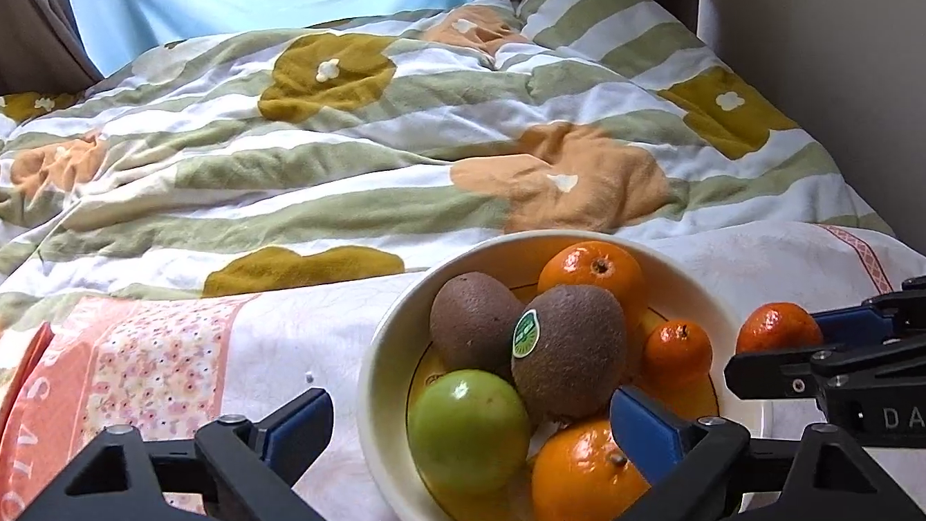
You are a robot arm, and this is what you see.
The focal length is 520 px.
Ignore everything else; how wide is the green apple?
A: 5.1 centimeters B: 11.2 centimeters C: 2.4 centimeters

A

Which is farther away in this picture, the bowl or the green apple?
A: the green apple B: the bowl

B

